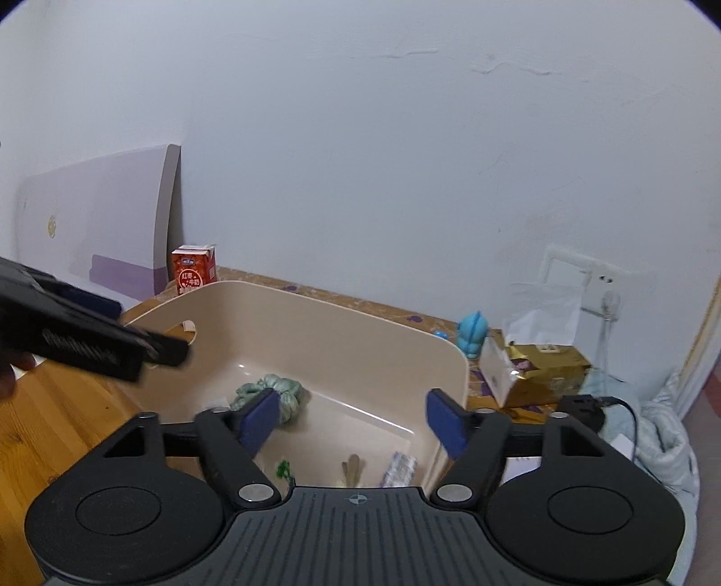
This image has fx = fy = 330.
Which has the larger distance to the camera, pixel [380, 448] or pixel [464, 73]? Pixel [464, 73]
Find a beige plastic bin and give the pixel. [316, 325]
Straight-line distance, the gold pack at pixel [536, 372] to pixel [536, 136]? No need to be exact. Approx. 0.35 meters
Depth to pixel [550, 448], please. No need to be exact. Approx. 0.07 meters
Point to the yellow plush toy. Yellow plush toy not visible
